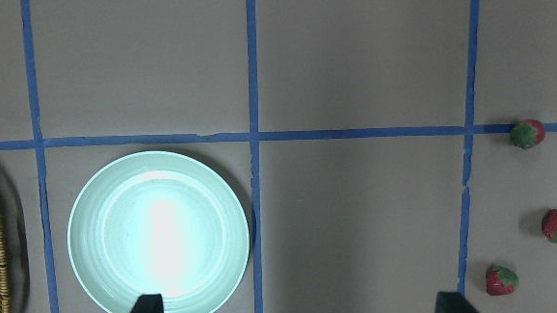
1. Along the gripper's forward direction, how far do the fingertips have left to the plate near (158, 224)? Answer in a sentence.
The fingertips would come level with the plate near (158, 224) after a forward move of 335 millimeters.
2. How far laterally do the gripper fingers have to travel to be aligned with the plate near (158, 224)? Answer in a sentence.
The sideways correction needed to align the end effector with the plate near (158, 224) is 139 millimeters left.
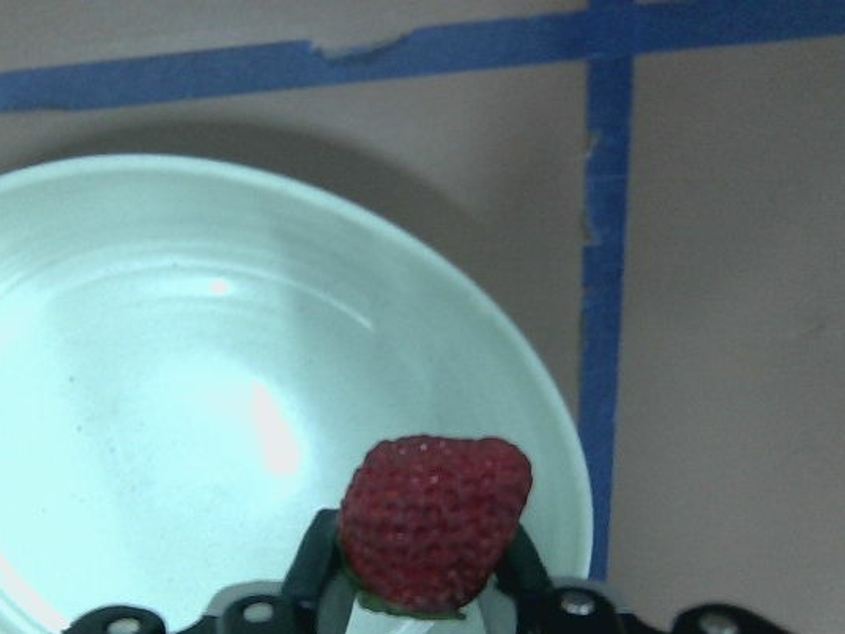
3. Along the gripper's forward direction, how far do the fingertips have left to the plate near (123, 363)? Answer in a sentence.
The fingertips would come level with the plate after a forward move of 36 millimeters.
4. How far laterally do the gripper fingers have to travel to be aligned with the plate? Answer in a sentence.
The sideways correction needed to align the end effector with the plate is 73 millimeters left.
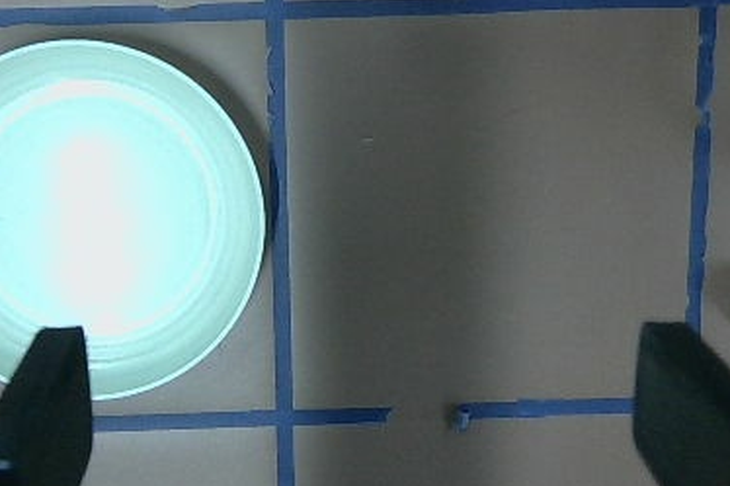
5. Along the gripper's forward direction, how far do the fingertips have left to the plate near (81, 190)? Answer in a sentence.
The fingertips would come level with the plate near (81, 190) after a forward move of 334 millimeters.
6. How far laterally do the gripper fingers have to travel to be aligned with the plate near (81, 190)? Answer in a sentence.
The sideways correction needed to align the end effector with the plate near (81, 190) is 137 millimeters left.
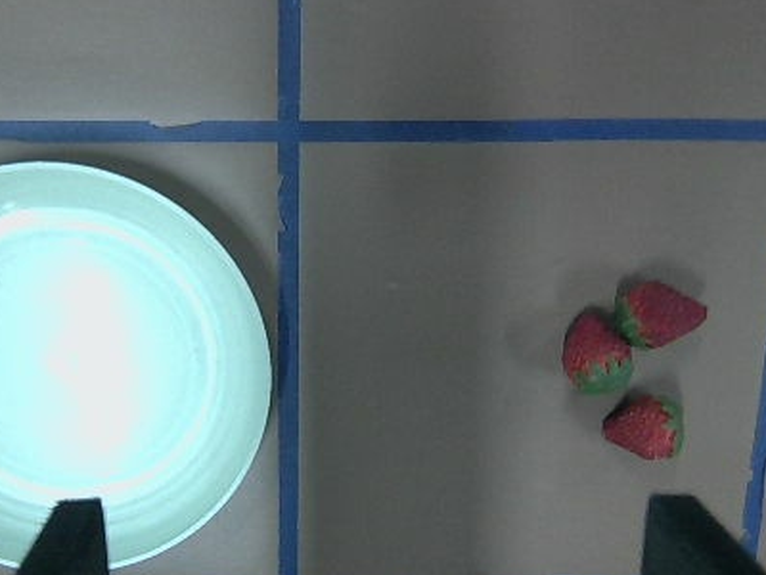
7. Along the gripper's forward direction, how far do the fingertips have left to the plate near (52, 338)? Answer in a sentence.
The fingertips would come level with the plate after a forward move of 261 millimeters.
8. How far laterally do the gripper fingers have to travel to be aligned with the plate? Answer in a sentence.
The sideways correction needed to align the end effector with the plate is 139 millimeters left.
